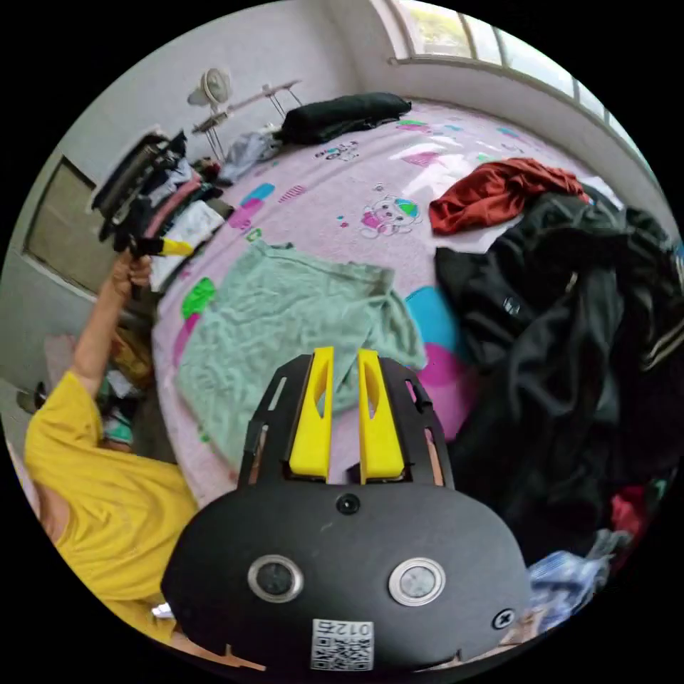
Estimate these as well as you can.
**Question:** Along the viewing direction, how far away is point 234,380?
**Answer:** Roughly 452 mm

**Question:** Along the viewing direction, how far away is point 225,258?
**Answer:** Roughly 630 mm

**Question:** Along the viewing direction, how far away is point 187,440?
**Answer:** Roughly 425 mm

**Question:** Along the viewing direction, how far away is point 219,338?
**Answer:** Roughly 482 mm

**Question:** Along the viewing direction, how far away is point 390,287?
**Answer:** Roughly 406 mm

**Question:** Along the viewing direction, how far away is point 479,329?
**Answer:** Roughly 306 mm

